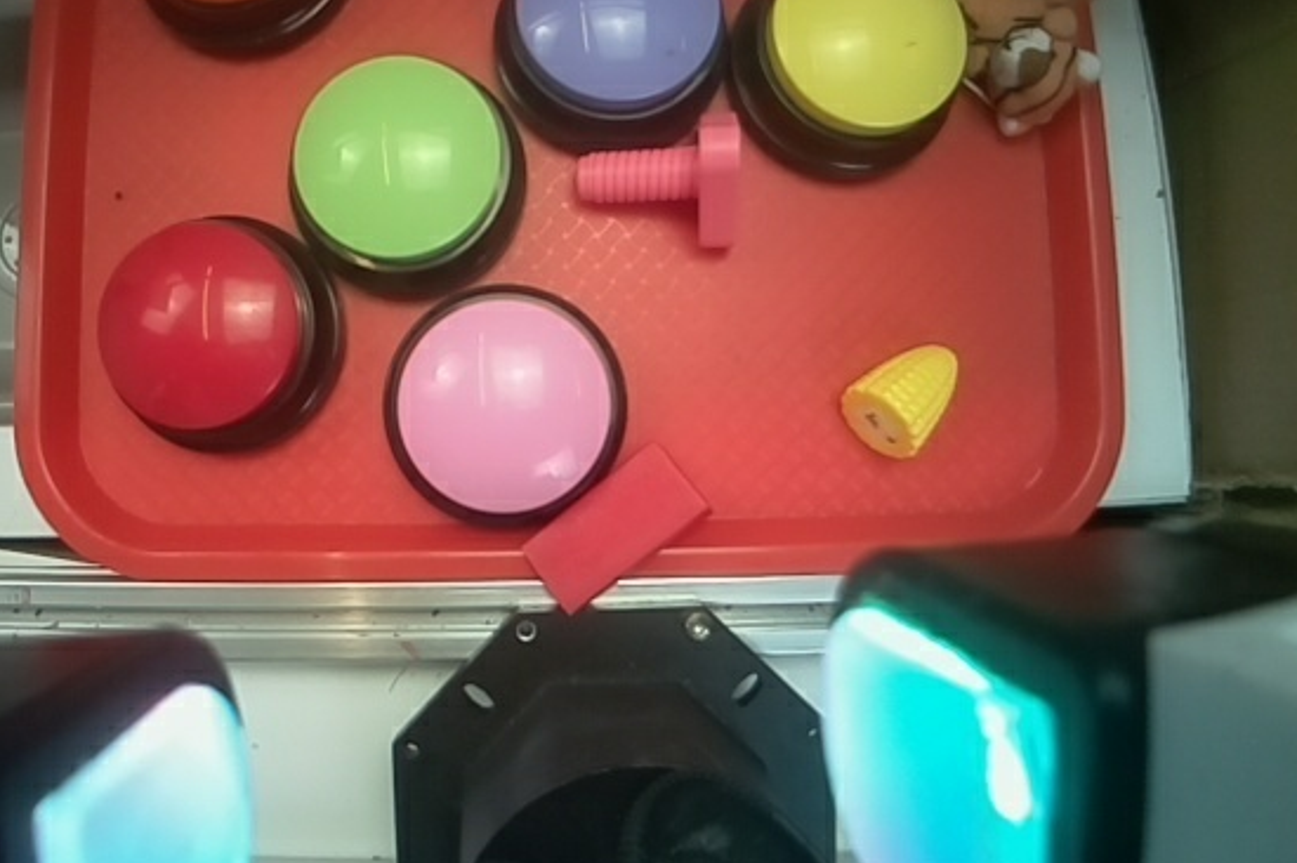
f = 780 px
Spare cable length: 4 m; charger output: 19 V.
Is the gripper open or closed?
It's open.

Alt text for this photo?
A gripper's view of colourful domed buttons, a pink plastic bolt, a red block and a toy piece of corn on a red tray.

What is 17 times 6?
17 times 6 is 102.

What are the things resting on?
They're on a red plastic tray with rounded corners and a textured surface.

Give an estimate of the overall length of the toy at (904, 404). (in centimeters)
4.6 cm.

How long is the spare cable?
The spare cable is 4 m long.

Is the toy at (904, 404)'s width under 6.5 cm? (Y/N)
Y

